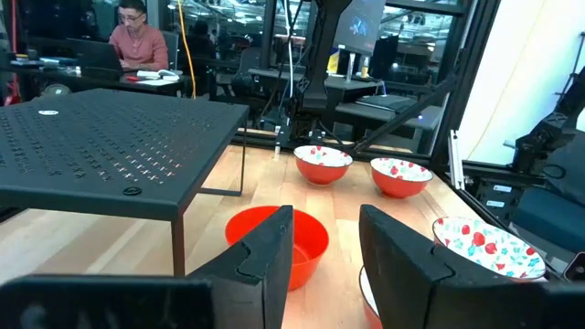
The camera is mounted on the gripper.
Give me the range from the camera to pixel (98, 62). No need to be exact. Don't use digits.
two hundred seven centimetres
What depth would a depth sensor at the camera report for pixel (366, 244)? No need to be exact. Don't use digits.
nine centimetres
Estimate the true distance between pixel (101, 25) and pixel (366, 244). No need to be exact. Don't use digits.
three hundred sixty-two centimetres
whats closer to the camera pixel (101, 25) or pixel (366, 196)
pixel (366, 196)
